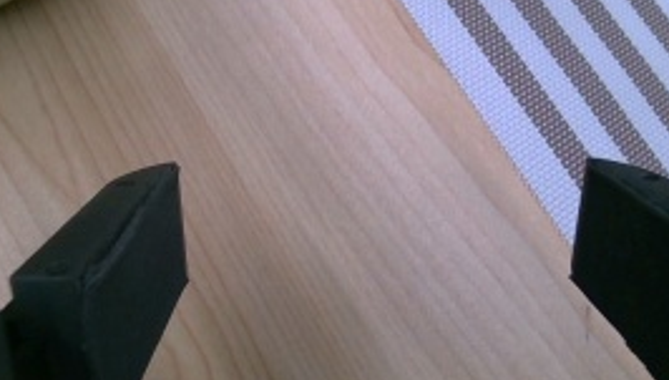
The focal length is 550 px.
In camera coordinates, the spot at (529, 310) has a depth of 157 mm.
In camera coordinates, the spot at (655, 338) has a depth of 79 mm.
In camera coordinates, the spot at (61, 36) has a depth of 143 mm.
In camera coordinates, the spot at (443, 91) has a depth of 167 mm.
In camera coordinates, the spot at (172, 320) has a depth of 134 mm.
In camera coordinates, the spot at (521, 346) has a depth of 154 mm.
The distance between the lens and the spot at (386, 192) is 155 mm.
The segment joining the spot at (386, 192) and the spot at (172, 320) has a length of 65 mm.
